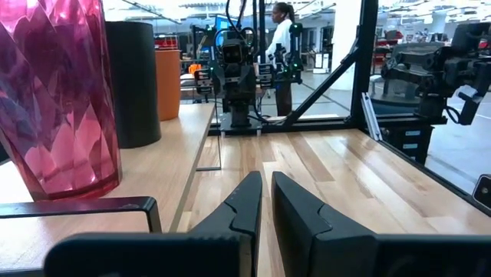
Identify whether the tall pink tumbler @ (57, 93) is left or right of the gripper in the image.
Left
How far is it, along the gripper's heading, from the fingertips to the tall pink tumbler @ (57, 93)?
Around 56 mm
